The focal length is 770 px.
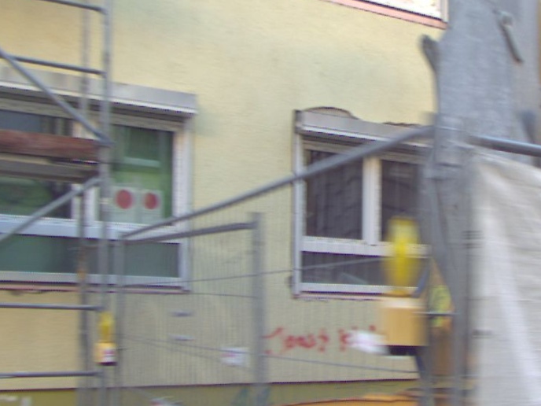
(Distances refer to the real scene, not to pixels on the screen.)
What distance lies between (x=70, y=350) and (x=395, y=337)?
15.9ft

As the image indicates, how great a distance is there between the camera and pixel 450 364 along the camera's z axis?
198 centimetres

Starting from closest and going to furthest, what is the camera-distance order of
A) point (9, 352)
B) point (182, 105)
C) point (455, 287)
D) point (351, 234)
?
point (455, 287)
point (9, 352)
point (182, 105)
point (351, 234)

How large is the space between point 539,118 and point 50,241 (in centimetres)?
395

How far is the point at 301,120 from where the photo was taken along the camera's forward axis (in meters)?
7.28

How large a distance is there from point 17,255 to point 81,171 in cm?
88

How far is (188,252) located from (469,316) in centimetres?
503

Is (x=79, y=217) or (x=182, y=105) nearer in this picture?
(x=79, y=217)

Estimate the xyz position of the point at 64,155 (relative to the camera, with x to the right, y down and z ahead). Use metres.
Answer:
(-1.41, -0.30, 5.55)

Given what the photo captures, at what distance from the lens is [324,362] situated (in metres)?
7.17

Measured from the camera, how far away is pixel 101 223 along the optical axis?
5710 millimetres

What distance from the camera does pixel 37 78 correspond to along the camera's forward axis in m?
5.39

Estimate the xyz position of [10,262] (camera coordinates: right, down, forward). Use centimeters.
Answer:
(-201, 46, 618)

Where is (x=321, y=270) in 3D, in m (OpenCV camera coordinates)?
(0.49, 0.63, 7.40)

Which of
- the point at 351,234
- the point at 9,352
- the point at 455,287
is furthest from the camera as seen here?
the point at 351,234

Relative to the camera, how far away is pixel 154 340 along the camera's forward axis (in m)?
6.55

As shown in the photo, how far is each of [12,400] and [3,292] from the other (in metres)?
0.82

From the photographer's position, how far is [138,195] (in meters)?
6.82

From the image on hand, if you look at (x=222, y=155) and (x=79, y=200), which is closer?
(x=79, y=200)

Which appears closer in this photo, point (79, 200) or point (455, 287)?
point (455, 287)

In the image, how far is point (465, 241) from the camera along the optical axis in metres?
1.97

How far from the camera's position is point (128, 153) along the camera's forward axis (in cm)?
699

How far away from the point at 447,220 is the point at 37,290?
494cm
